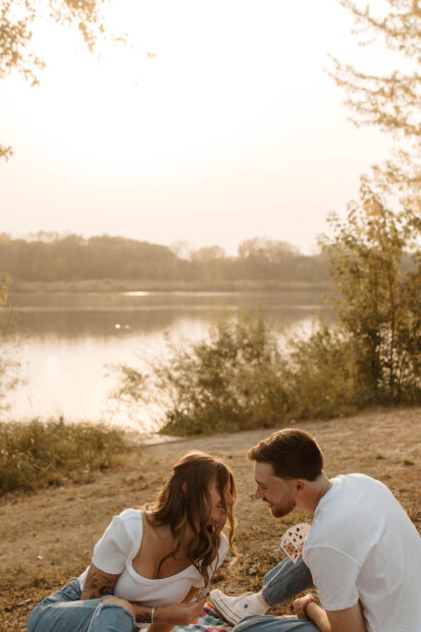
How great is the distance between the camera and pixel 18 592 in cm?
495

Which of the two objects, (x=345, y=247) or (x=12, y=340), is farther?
(x=345, y=247)

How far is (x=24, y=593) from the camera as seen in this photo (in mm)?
4921

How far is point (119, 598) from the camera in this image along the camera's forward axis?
315 centimetres

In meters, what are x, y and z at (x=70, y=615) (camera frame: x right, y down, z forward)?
(-0.57, 1.22, 3.17)

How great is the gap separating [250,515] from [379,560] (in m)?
3.02

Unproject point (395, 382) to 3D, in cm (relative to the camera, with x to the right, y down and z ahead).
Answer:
(294, 105, 1247)

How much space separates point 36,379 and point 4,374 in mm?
7506

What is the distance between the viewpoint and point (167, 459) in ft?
30.3

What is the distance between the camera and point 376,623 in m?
3.14

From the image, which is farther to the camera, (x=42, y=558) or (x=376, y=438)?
(x=376, y=438)

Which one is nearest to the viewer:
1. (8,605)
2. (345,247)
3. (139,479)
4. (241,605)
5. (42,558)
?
(241,605)

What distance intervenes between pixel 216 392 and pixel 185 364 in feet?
2.16

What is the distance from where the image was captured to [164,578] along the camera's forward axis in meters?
3.25

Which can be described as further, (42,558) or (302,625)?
(42,558)

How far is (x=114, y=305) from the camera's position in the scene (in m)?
35.1

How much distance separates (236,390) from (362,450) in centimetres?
441

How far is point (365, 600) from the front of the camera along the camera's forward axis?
311cm

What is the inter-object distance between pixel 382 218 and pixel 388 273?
87 cm

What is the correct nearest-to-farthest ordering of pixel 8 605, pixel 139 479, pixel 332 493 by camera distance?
pixel 332 493 < pixel 8 605 < pixel 139 479

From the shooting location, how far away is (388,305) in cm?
1257

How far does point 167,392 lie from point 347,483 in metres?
9.68

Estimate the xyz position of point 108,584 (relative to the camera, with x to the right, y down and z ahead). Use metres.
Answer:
(-0.42, 1.10, 3.21)
